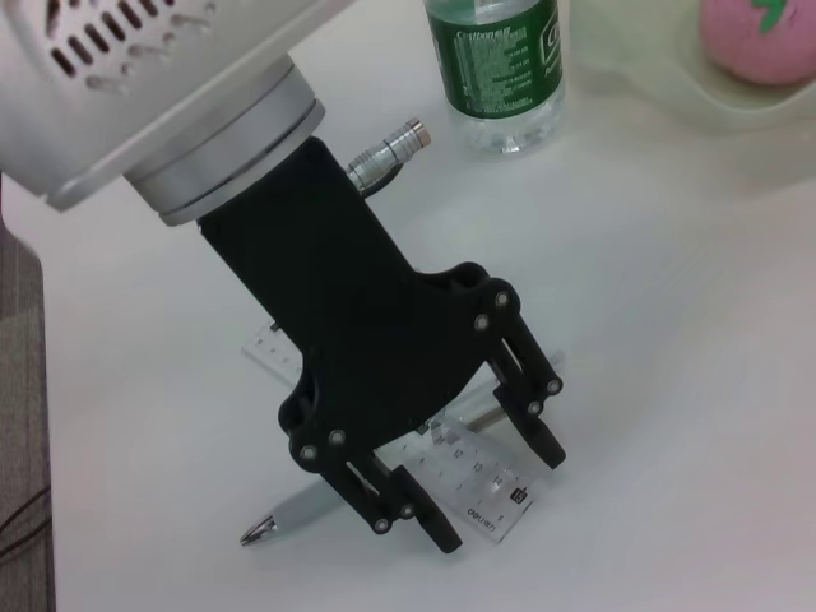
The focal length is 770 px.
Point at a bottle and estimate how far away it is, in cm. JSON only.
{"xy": [497, 64], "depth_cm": 34.9}
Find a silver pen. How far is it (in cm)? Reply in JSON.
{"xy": [301, 511], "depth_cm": 30.8}
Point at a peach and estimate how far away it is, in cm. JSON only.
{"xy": [763, 40], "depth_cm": 35.5}
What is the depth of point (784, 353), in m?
0.308
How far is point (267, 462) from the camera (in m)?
0.330
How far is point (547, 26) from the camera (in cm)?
34.5
